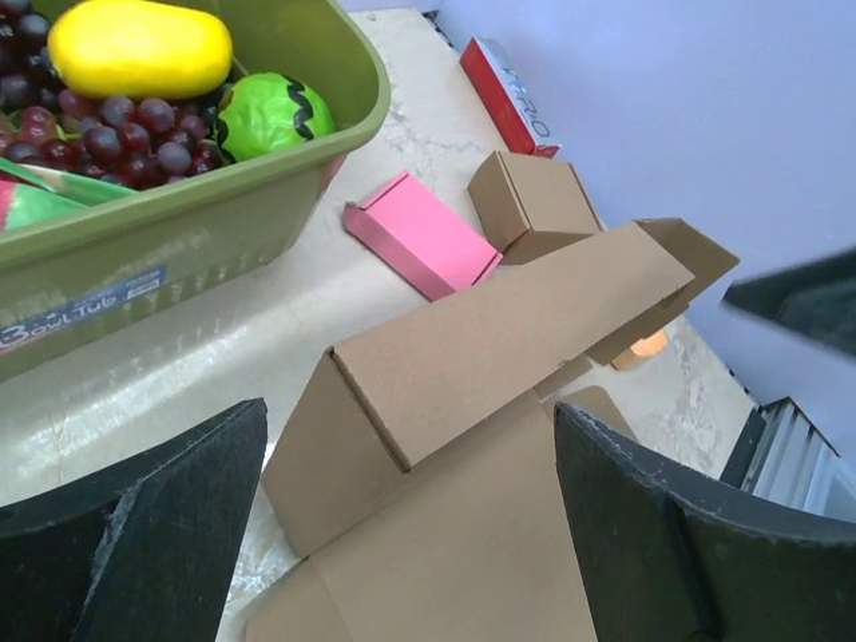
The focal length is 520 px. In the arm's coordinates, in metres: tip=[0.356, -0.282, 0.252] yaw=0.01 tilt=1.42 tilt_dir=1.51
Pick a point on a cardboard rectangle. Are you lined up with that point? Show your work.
Cardboard rectangle: pixel (393, 393)
Going straight down, the gripper lands at: (261, 543)
Gap right in the image: about 0.017 m
Gap up in the image: about 0.032 m
Image right, in the arm's axes = (cos(yaw), sin(yaw)) = (cos(0.01), sin(0.01)) = (1.000, 0.010)
Image up, in the arm's axes = (-sin(yaw), cos(yaw)) = (-0.010, 1.000)
Move = gap right * image right + gap up * image up = 0.017 * (1.000, 0.010) + 0.032 * (-0.010, 1.000) = (0.017, 0.032) m
New position = tip + move = (0.356, -0.282) + (0.017, 0.032) = (0.373, -0.250) m
Length of the move = sqrt(0.017^2 + 0.032^2) = 0.036 m
Lined up (within 0.02 m)? 0.036 >= 0.02, so no
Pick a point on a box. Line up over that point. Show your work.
Box: pixel (403, 224)
Going straight down, the gripper lands at: (261, 543)
Gap right in the image: about 0.077 m
Gap up in the image: about 0.276 m
Image right, in the arm's axes = (cos(yaw), sin(yaw)) = (cos(0.01), sin(0.01)) = (1.000, 0.010)
Image up, in the arm's axes = (-sin(yaw), cos(yaw)) = (-0.010, 1.000)
Move = gap right * image right + gap up * image up = 0.077 * (1.000, 0.010) + 0.276 * (-0.010, 1.000) = (0.074, 0.277) m
New position = tip + move = (0.356, -0.282) + (0.074, 0.277) = (0.430, -0.005) m
Length of the move = sqrt(0.074^2 + 0.277^2) = 0.287 m
Already lined up (within 0.02 m)? 0.287 >= 0.02, so no
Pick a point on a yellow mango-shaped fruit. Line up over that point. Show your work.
Yellow mango-shaped fruit: pixel (111, 47)
Going straight down, the gripper lands at: (261, 543)
Gap right in the image: about -0.153 m
Gap up in the image: about 0.255 m
Image right, in the arm's axes = (cos(yaw), sin(yaw)) = (cos(0.01), sin(0.01)) = (1.000, 0.010)
Image up, in the arm's axes = (-sin(yaw), cos(yaw)) = (-0.010, 1.000)
Move = gap right * image right + gap up * image up = -0.153 * (1.000, 0.010) + 0.255 * (-0.010, 1.000) = (-0.156, 0.253) m
New position = tip + move = (0.356, -0.282) + (-0.156, 0.253) = (0.200, -0.029) m
Length of the move = sqrt((-0.156)^2 + 0.253^2) = 0.297 m
Already lined up (within 0.02 m)? 0.297 >= 0.02, so no
